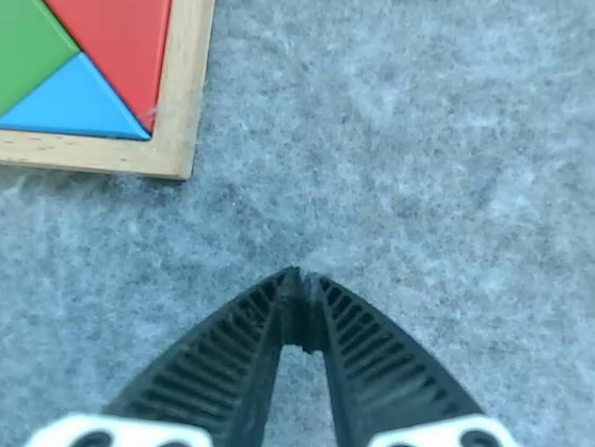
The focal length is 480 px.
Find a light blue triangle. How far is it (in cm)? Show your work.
Position in the image: (74, 102)
Opposite edges: (71, 133), (77, 55)
Span in the image = √((77 − 71)² + (133 − 55)²) = 78 px
True span ≈ 2.3 cm
Depth = focal length × true span ÷ span in the image = 480 × 2.3 ÷ 78 = 14.2 cm
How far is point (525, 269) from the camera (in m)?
0.13
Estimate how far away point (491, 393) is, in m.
0.13
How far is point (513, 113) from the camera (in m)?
0.14
